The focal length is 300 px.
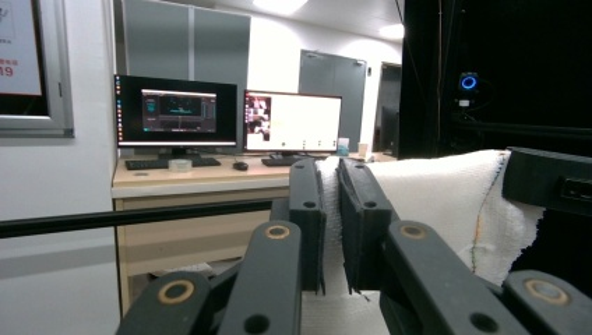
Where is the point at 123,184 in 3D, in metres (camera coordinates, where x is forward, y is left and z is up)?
(1.164, 0.668, -0.066)

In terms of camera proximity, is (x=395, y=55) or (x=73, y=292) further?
(x=395, y=55)

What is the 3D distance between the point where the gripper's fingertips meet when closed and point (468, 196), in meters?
0.078

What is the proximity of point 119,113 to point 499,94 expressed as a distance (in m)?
1.769

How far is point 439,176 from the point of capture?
134mm

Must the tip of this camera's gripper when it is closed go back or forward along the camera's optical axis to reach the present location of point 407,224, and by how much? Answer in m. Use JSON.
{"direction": "back", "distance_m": 0.041}

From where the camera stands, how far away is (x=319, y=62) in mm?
4815

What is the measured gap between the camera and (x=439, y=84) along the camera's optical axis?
1.381 metres

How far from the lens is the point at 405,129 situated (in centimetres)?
145.4

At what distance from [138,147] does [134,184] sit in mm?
436

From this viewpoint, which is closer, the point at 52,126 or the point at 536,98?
the point at 52,126

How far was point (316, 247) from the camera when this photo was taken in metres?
0.082

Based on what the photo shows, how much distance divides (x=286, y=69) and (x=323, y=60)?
0.686 meters

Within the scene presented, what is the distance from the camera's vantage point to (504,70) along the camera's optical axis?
130.2 cm

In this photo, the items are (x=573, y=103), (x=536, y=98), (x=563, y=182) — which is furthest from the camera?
(x=536, y=98)

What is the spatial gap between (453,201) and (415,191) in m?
0.026

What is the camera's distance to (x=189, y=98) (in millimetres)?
1605

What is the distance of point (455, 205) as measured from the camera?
13.8 centimetres

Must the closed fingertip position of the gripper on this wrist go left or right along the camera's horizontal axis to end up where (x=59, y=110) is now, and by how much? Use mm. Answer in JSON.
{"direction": "left", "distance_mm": 809}

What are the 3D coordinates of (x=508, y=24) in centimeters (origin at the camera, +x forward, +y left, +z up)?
(126.5, -89.4, 60.4)

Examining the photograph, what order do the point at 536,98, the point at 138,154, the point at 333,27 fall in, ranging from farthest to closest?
the point at 333,27 → the point at 138,154 → the point at 536,98

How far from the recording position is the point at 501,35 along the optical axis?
1290 mm

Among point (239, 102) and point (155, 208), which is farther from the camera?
point (239, 102)

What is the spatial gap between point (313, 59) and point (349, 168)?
16.276 ft

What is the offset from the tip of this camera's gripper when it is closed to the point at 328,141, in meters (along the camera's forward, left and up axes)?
(1.826, -0.196, 0.174)

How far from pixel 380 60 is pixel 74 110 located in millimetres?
5214

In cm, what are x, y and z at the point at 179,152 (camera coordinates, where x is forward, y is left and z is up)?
(169.3, 65.5, 8.4)
